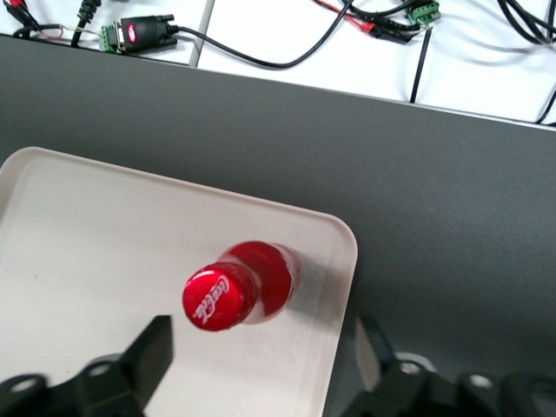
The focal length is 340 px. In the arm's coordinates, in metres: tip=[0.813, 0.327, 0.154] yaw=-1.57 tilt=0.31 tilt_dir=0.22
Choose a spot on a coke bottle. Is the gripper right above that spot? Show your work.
Coke bottle: at (236, 291)
Where the gripper would land: (269, 314)
Gap right in the picture ≈ -0.007 m
Gap up in the picture ≈ 0.016 m
Picture right, in the arm's axes = (cos(yaw), sin(yaw)) = (cos(-1.57), sin(-1.57)) = (0.001, -1.000)
Picture up, in the arm's axes = (-sin(yaw), cos(yaw)) = (1.000, 0.001)
Move = gap right × picture right + gap up × picture up = -0.007 × (0.001, -1.000) + 0.016 × (1.000, 0.001) = (0.016, 0.007) m
Target = tip + move = (0.813, 0.327) + (0.016, 0.007) = (0.829, 0.334) m
Distance to move = √(0.016² + 0.007²) = 0.017 m
Lined up (within 0.02 m)? 0.017 < 0.02, so yes
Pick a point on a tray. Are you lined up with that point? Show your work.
Tray: at (105, 234)
Where the gripper would land: (269, 314)
Gap right in the picture ≈ -0.183 m
Gap up in the picture ≈ 0.061 m
Picture right, in the arm's axes = (cos(yaw), sin(yaw)) = (cos(-1.57), sin(-1.57)) = (0.001, -1.000)
Picture up, in the arm's axes = (-sin(yaw), cos(yaw)) = (1.000, 0.001)
Move = gap right × picture right + gap up × picture up = -0.183 × (0.001, -1.000) + 0.061 × (1.000, 0.001) = (0.061, 0.183) m
Target = tip + move = (0.813, 0.327) + (0.061, 0.183) = (0.874, 0.510) m
Distance to move = √(0.061² + 0.183²) = 0.193 m
Lined up (within 0.02 m)? 0.193 ≥ 0.02, so no
